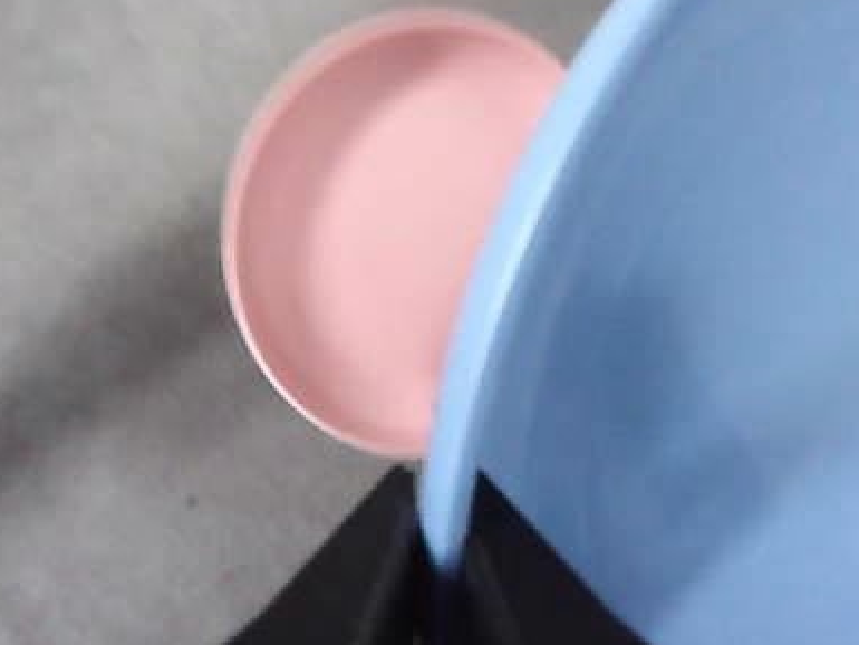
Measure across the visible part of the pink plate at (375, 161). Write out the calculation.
True size: about 18.5 cm
Edge pixels: (293, 403), (438, 9)
Size in the image = sqrt((438 - 293)^2 + (403 - 9)^2) = 420 px
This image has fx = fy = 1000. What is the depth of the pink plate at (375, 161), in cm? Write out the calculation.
Distance from the camera = focal length * true size / size in the image = 1000 * 18.5 / 420 = 44.0 cm
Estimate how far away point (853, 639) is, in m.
0.181
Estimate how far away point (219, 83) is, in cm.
64.1
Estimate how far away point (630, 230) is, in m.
0.136
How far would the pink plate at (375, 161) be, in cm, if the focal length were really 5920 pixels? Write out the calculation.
Distance from the camera = focal length * true size / size in the image = 5920 * 18.5 / 420 = 260.8 cm
